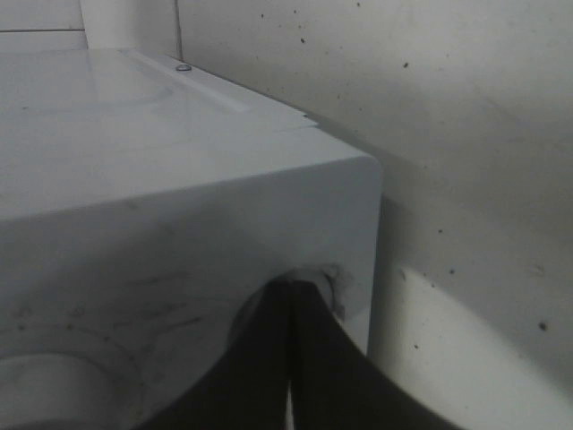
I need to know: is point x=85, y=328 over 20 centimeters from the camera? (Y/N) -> N
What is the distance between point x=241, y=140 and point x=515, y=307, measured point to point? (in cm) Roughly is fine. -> roughly 8 centimeters
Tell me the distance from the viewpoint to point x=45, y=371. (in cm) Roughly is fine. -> roughly 9 centimeters
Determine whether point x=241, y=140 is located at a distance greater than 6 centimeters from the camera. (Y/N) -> Y
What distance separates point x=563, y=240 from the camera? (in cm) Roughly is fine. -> roughly 10 centimeters
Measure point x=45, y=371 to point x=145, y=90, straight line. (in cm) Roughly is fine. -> roughly 13 centimeters
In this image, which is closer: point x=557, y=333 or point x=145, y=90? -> point x=557, y=333
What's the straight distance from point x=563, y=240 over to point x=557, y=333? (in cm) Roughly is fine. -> roughly 2 centimeters
